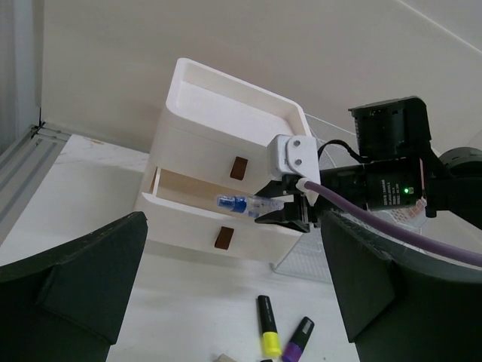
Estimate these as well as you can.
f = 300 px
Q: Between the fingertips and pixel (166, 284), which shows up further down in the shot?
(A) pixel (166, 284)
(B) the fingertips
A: A
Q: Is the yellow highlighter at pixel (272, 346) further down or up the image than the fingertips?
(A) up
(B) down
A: B
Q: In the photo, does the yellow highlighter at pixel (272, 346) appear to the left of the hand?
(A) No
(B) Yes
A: A
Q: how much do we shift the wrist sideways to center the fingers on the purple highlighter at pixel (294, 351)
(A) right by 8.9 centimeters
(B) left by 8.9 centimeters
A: A
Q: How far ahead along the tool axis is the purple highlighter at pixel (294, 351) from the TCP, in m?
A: 0.008 meters
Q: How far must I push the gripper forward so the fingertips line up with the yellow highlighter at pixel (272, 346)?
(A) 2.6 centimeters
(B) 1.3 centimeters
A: B
